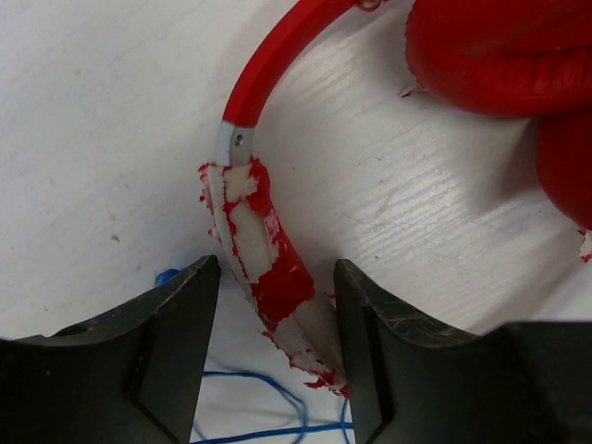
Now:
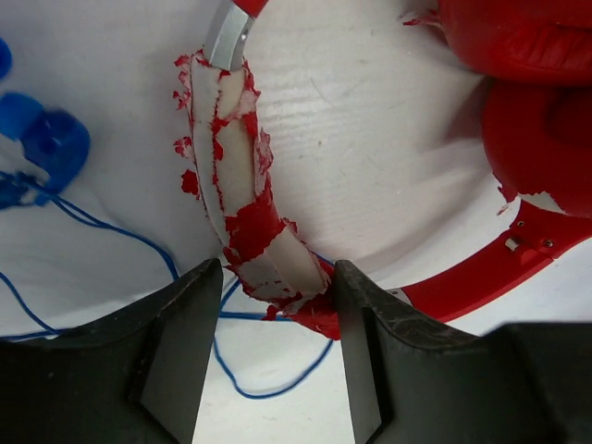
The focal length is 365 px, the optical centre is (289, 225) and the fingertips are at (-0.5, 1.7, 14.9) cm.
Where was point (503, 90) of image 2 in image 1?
[550, 126]
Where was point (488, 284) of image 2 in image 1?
out of view
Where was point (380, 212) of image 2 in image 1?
[480, 298]
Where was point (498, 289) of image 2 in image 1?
out of view
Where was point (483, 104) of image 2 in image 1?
[536, 147]
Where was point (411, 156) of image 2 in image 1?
[478, 231]
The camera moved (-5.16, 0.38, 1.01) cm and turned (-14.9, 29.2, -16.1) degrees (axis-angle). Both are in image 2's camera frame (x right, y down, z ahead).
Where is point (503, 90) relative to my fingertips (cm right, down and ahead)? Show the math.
Match in image 1: (550, 126)
Lens distortion: small
Corrected for the turn = (550, 126) rotated by (14.9, -29.2, 16.1) degrees = (366, 92)
Shift in x = 366 - 503 = -137 px
Pixels from centre = 366 - 289 = 77 px
Depth = (focal length * move right - pixels from centre * move ahead) / shift = (365 * (-5.16) - 77 * 1.01) / (-137) = (-1883.4 - 77.77) / (-137) = -1961.17 / (-137) = 14.3 cm
Right of the camera ~ 8.5 cm
Down from the camera ~ -5.4 cm
Offset = (right, down, depth) - fingertips = (8.5, -5.4, 14.3) - (-0.5, 1.7, 14.9) = (9.0, -7.1, -0.6) cm
Between the fingers? no
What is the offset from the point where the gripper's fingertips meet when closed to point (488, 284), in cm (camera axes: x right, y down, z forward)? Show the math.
Match in image 1: out of view, so can't triangulate
Estimated depth ~ 16.5 cm
Right of the camera = (x - centre x) * depth / focal length = (488 - 289) * 16.5 / 365 = 9.0 cm
Down from the camera = (y - centre y) * depth / focal length = (284 - 225) * 16.5 / 365 = 2.7 cm
Offset = (right, down, depth) - fingertips = (9.0, 2.7, 16.5) - (-0.5, 1.7, 14.9) = (9.5, 1.0, 1.6) cm
Between the fingers? no
